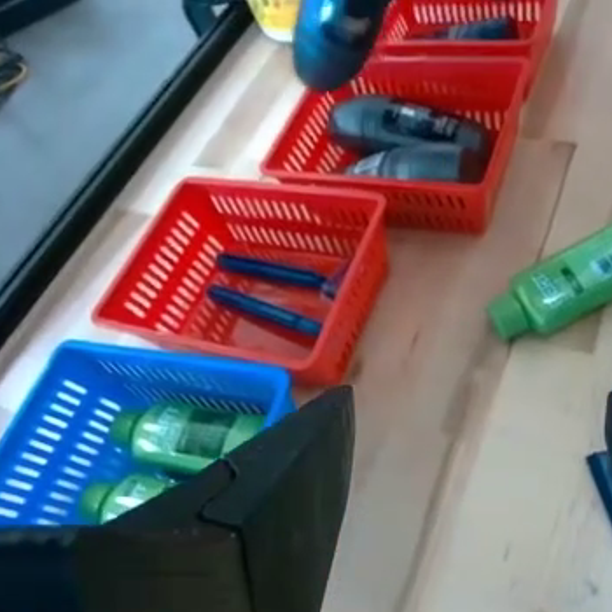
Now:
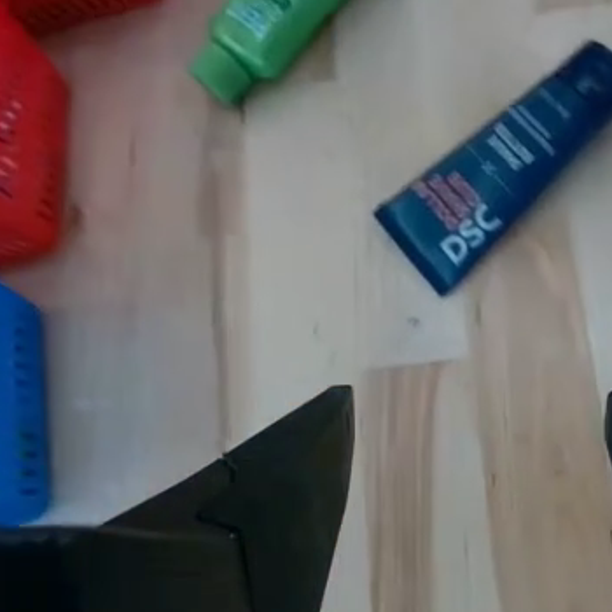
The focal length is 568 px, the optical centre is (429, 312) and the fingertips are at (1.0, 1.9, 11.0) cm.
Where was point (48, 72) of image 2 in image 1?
[383, 259]
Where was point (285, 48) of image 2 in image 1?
[563, 318]
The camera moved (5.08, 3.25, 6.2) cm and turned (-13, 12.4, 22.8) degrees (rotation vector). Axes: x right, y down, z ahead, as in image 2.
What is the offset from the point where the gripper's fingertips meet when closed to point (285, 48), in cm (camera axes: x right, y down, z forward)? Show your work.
Match in image 1: (563, 318)
Lens distortion: small
Without the rotation = (563, 318) rotated by (13, -12.4, -22.8) degrees = (409, 163)
Disparity in x = 409 - 285 = 124 px
Pixels from centre = 409 - 429 = -20 px
Depth = (focal length * move right - pixels from centre * move ahead) / disparity = (568 * 5.08 - (-20) * 6.2) / 124 = (2885.44 - (-124)) / 124 = 3009.44 / 124 = 24.3 cm
Right of the camera = (x - centre x) * depth / focal length = (285 - 429) * 24.3 / 568 = -6.2 cm
Down from the camera = (y - centre y) * depth / focal length = (48 - 312) * 24.3 / 568 = -11.3 cm
From the fingertips = (right, down, depth) - fingertips = (-6.2, -11.3, 24.3) - (1.0, 1.9, 11.0) = (-7.2, -13.2, 13.3) cm
Would closing now pinch that exact spot? no
